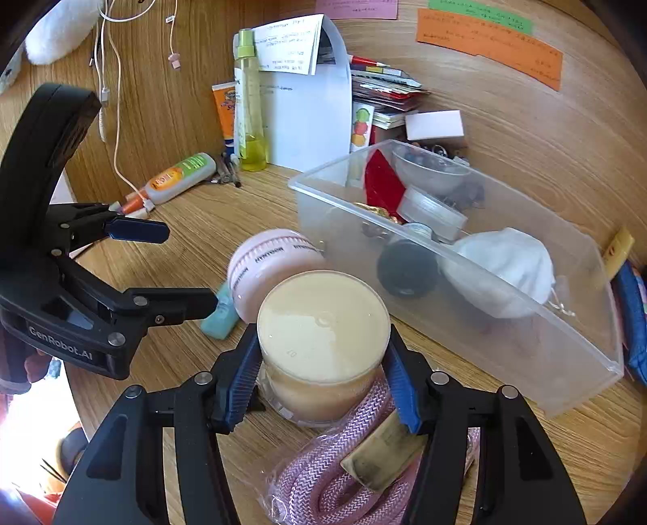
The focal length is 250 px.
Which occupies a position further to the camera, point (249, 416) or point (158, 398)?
point (249, 416)

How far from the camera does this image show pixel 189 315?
116 millimetres

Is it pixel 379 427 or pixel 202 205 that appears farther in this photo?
pixel 202 205

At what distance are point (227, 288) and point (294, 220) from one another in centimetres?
11.3

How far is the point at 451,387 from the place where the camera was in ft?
0.22

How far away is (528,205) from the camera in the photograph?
174mm

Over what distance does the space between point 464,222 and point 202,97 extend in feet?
1.31

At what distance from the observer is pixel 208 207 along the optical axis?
276 mm

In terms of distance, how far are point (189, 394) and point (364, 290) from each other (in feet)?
0.26

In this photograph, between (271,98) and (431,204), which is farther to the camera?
(271,98)

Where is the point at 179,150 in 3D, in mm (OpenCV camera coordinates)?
(-220, -187, 318)

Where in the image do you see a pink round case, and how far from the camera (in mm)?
[266,266], 124 mm

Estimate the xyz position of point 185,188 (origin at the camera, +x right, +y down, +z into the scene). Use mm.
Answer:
(-186, -111, 299)

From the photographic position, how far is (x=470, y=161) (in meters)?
0.29

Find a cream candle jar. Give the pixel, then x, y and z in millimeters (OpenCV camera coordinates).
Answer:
(323, 343), at (2, 28, 90)

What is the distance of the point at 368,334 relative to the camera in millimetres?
93

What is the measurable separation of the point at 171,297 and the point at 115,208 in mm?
289

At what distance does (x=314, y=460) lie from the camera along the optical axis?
0.297ft

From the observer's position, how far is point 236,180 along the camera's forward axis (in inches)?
12.17

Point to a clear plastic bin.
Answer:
(566,347)
